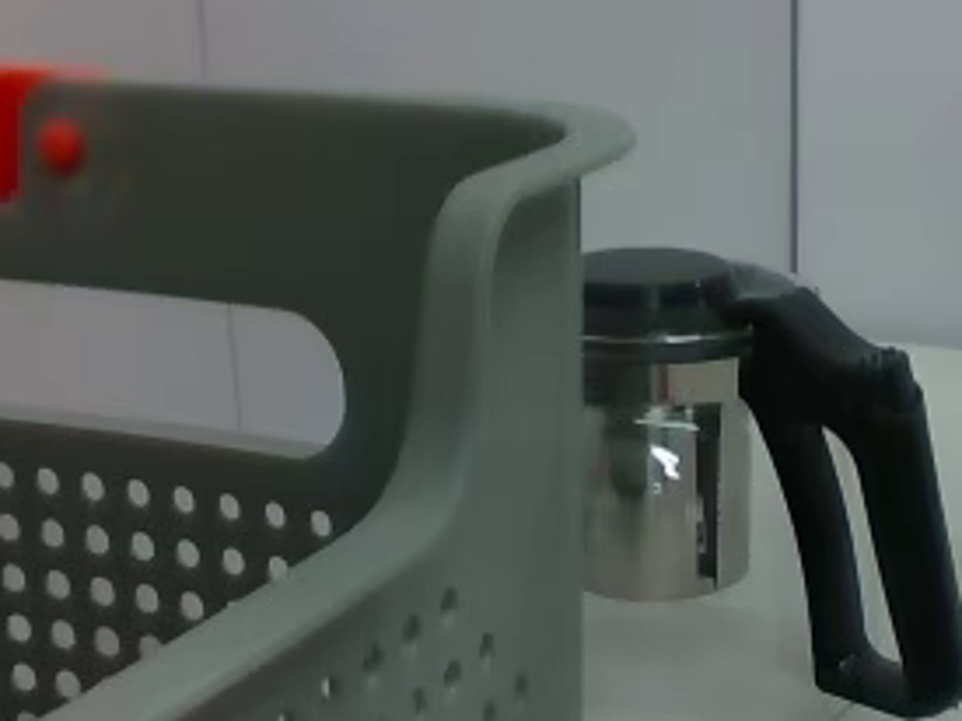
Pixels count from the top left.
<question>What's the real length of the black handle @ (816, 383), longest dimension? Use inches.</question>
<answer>4.2 inches</answer>
